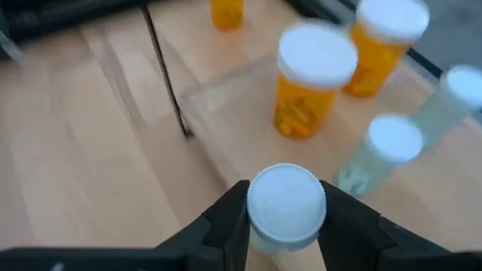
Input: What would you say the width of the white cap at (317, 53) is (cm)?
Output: 4.4 centimeters
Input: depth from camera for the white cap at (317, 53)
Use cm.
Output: 15.0 centimeters
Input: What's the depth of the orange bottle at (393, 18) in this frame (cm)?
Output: 17.1 centimeters
